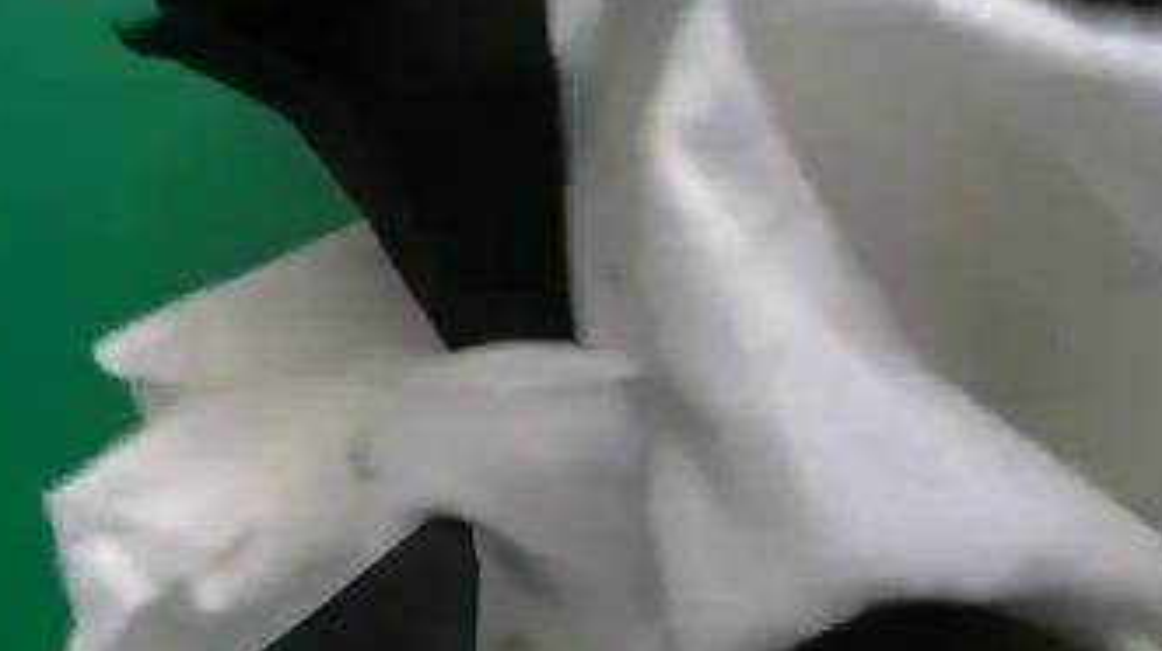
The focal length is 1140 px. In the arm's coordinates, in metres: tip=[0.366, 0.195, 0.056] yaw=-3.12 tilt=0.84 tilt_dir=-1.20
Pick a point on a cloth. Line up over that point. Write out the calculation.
Cloth: pixel (1076, 264)
Spot straight below the gripper: (629, 565)
Gap right in the image: about 0.042 m
Gap up in the image: about 0.021 m
Image right, in the arm's axes = (cos(yaw), sin(yaw)) = (cos(-3.12), sin(-3.12)) = (-1.000, -0.022)
Image up, in the arm's axes = (-sin(yaw), cos(yaw)) = (0.022, -1.000)
Move = gap right * image right + gap up * image up = 0.042 * (-1.000, -0.022) + 0.021 * (0.022, -1.000) = (-0.042, -0.022) m
Goal = tip + move = (0.366, 0.195) + (-0.042, -0.022) = (0.324, 0.173) m
Distance to move = sqrt((-0.042)^2 + (-0.022)^2) = 0.047 m
Lined up to begin with (within 0.02 m)? 0.047 >= 0.02, so no
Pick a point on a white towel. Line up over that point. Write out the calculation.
White towel: pixel (621, 614)
Spot straight below the gripper: (629, 565)
Gap right in the image: about -0.003 m
Gap up in the image: about -0.004 m
Image right, in the arm's axes = (cos(yaw), sin(yaw)) = (cos(-3.12), sin(-3.12)) = (-1.000, -0.022)
Image up, in the arm's axes = (-sin(yaw), cos(yaw)) = (0.022, -1.000)
Move = gap right * image right + gap up * image up = -0.003 * (-1.000, -0.022) + (-0.004) * (0.022, -1.000) = (0.003, 0.004) m
Goal = tip + move = (0.366, 0.195) + (0.003, 0.004) = (0.369, 0.199) m
Distance to move = sqrt(0.003^2 + 0.004^2) = 0.005 m
Lined up to begin with (within 0.02 m)? 0.005 < 0.02, so yes
